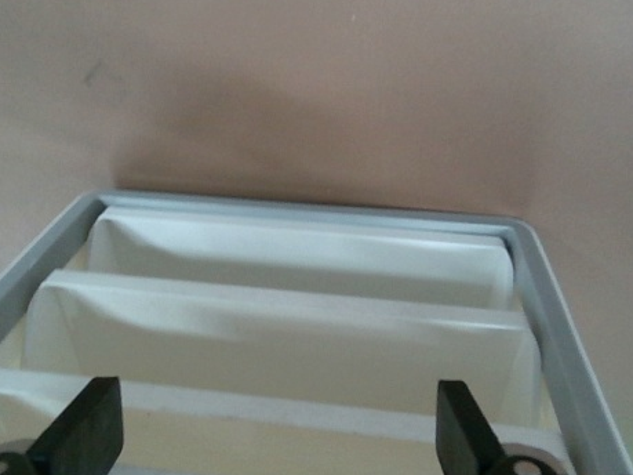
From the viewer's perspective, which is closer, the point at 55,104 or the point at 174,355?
the point at 174,355

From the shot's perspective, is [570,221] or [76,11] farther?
[570,221]

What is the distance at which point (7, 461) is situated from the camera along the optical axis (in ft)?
0.36

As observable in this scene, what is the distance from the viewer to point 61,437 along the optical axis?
12.0cm

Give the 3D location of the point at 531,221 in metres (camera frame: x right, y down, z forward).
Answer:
(0.130, -0.010, 0.323)

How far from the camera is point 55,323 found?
28.4 centimetres

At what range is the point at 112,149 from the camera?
338mm

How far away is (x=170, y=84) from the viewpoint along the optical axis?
1.006ft

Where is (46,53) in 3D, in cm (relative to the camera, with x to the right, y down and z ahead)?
(-15.9, -10.9, 30.7)

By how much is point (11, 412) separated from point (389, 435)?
157 millimetres

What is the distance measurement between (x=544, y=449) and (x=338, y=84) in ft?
0.66

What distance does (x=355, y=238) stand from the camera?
1.052ft

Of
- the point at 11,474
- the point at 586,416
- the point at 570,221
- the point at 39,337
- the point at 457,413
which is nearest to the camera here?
the point at 11,474

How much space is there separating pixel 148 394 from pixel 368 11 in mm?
209

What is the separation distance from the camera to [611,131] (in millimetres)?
284

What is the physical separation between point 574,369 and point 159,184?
0.852ft

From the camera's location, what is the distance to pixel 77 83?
315 mm
